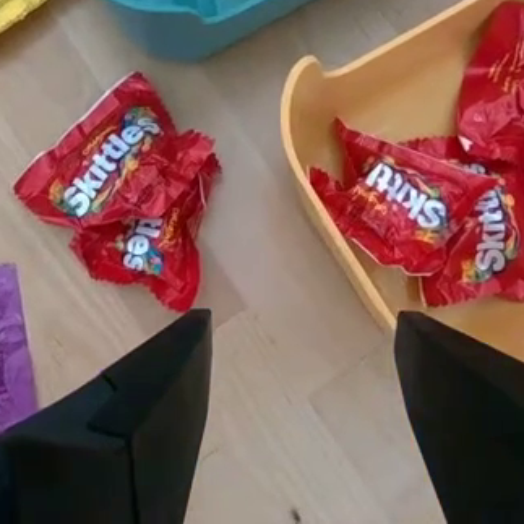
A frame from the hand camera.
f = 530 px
- From the middle of the image, which direction, right or left, should a sideways sweep go so that it reaches the border having never met the smaller red packet near (137, 250)?
- right
- If I flick the smaller red packet near (137, 250) sideways toward whichever left-or-right border of the image is farthest, does it go left or right?
- right
